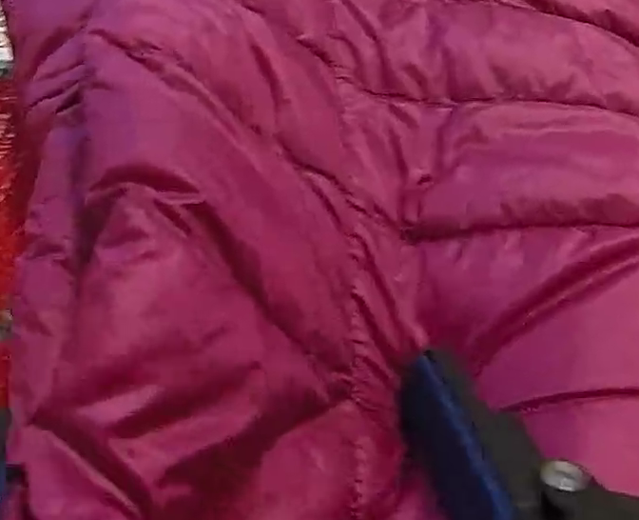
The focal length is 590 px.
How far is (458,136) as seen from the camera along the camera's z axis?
0.480 ft

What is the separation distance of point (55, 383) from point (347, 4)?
0.136m

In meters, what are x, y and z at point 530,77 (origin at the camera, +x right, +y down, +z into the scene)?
(0.061, -0.050, 0.154)

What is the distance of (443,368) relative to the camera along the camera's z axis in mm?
105

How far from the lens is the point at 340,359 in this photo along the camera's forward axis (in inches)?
4.25

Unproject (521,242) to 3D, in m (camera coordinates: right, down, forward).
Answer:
(0.045, -0.003, 0.125)

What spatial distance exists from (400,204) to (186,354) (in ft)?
0.223

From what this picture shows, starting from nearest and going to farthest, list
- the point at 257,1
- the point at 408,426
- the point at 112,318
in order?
the point at 112,318
the point at 408,426
the point at 257,1

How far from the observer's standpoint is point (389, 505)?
0.327ft

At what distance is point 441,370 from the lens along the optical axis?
104 mm

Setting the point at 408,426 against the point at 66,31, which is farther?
the point at 66,31

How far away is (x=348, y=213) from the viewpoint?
12.6cm

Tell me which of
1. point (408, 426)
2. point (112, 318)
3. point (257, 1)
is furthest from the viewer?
point (257, 1)

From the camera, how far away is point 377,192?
0.441 ft

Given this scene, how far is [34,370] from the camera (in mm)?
87

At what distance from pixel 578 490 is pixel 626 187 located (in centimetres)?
8.1

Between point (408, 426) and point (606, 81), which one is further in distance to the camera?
point (606, 81)

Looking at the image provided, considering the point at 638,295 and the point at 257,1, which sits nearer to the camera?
the point at 638,295

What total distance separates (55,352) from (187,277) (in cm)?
2.5

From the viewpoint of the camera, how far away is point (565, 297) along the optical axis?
115mm

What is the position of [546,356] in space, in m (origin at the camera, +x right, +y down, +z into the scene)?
(0.045, 0.020, 0.109)

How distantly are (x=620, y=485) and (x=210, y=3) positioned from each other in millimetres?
132

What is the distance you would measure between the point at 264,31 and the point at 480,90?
0.211 ft
